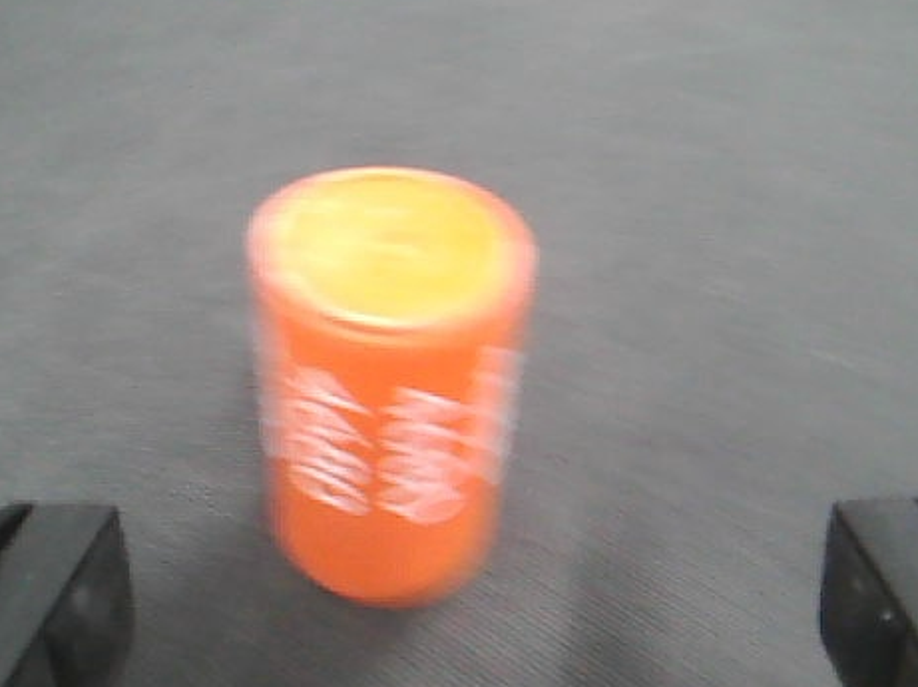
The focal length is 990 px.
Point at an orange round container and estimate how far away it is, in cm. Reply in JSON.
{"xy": [393, 273], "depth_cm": 15.9}
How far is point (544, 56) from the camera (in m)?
0.388
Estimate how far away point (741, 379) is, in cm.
26.8
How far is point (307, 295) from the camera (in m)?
0.154
